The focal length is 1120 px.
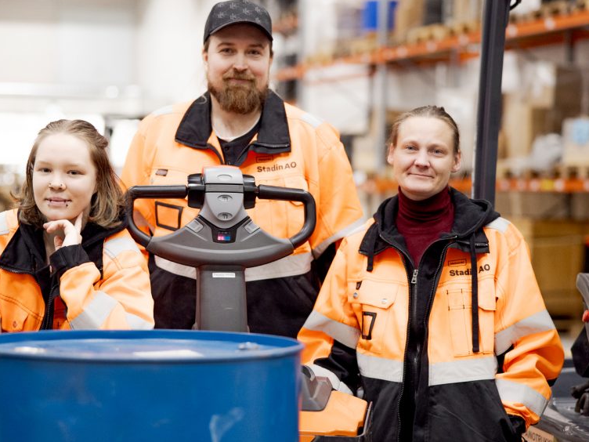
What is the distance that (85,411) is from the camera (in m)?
1.81

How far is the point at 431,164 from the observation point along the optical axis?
3049 mm

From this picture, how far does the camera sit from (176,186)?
114 inches

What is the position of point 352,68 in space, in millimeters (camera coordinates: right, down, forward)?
(806, -2134, 15757)

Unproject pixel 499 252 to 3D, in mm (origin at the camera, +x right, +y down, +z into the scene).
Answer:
(548, 85, 3029)

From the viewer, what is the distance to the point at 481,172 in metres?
3.95

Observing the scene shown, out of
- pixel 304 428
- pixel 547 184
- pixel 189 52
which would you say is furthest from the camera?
pixel 189 52

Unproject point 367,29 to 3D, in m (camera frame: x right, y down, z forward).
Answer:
(0.86, -2.24, 13.18)

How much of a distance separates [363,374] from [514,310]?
44 cm

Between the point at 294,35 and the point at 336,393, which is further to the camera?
the point at 294,35

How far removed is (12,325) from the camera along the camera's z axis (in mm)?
2894

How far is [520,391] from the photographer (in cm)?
291

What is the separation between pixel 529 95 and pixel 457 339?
7.61 m

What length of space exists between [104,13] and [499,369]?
1050 inches

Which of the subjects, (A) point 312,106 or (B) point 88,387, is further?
(A) point 312,106

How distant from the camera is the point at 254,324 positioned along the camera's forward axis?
3598mm

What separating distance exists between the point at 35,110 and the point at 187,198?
26558mm

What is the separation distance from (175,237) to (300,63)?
12.9 metres

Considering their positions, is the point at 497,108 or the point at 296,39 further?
the point at 296,39

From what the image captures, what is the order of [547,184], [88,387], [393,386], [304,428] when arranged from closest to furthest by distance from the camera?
[88,387], [304,428], [393,386], [547,184]

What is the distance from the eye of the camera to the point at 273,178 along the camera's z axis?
3606mm

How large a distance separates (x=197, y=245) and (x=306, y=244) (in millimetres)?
870

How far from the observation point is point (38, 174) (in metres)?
2.86
